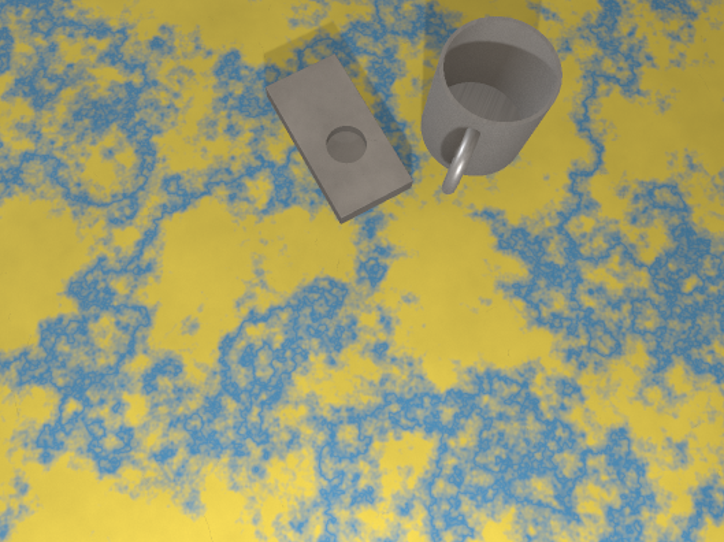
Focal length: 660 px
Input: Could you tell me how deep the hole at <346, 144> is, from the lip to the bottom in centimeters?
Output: 1 centimeter.
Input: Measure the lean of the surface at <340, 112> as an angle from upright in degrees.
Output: 90°.
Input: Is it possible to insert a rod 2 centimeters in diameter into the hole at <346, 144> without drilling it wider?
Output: Yep.
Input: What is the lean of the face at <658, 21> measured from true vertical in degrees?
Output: 90°.
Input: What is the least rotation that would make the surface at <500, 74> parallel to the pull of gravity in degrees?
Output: 0°.
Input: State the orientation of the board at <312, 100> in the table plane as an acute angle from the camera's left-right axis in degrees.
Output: 61°.
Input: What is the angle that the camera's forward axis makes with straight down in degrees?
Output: 14°.
